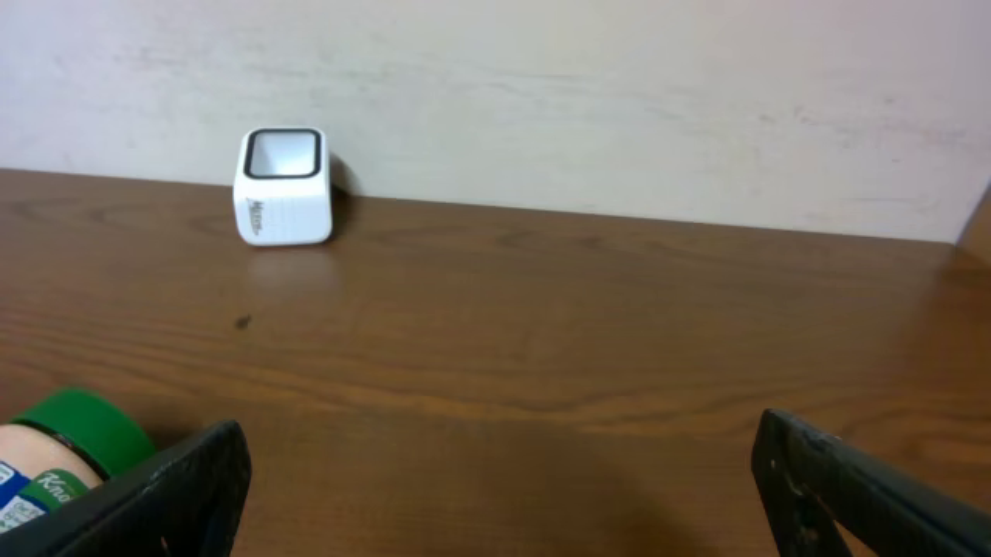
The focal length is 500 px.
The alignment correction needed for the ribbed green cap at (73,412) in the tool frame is 0.188 meters to the left and 0.077 meters down.
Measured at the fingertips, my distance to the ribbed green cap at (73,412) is 0.228 meters.
